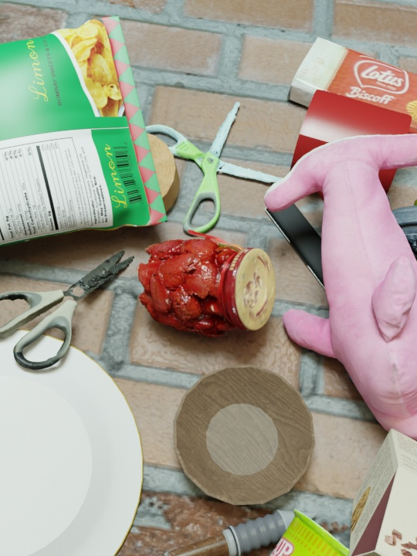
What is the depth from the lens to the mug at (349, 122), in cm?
69.0
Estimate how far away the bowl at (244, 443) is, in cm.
59.4
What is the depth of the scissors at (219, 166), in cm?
72.7
